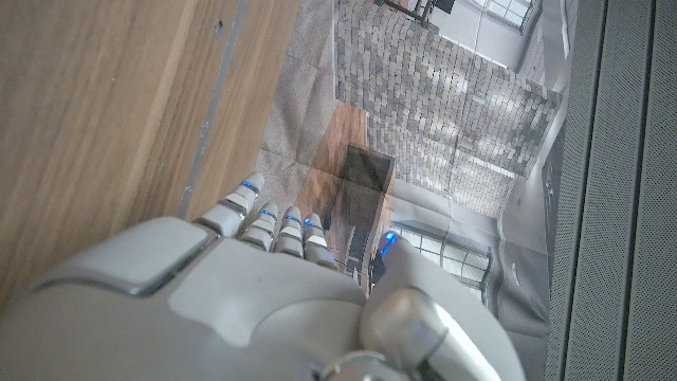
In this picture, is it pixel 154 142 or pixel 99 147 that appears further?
pixel 154 142

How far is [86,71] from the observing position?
0.09 metres

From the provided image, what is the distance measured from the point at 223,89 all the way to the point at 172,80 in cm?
6.1

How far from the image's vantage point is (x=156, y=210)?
156mm

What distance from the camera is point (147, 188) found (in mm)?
142

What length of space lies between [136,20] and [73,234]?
0.301 ft

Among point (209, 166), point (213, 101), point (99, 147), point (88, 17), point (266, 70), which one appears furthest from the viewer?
point (266, 70)

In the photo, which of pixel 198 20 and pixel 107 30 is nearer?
pixel 107 30

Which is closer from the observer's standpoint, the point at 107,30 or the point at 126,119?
the point at 107,30

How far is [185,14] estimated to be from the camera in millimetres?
126

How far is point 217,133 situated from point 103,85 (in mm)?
111

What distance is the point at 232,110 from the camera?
0.22 meters

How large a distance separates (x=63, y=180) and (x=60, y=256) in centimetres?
3.4

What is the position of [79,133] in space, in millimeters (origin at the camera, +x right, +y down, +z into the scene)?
(-101, -23, 94)

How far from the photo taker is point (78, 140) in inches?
3.70

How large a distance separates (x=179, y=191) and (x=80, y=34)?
0.11m

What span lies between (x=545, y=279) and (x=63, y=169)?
37.07 inches

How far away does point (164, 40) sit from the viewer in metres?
0.12

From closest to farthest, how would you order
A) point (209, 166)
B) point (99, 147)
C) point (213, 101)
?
point (99, 147) → point (213, 101) → point (209, 166)

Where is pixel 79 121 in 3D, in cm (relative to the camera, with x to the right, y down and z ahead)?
(-10.0, -2.7, 9.2)

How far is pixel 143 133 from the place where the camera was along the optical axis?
0.12 meters

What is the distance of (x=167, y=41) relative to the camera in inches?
4.75

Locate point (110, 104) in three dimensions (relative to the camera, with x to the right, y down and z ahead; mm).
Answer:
(-97, -37, 102)
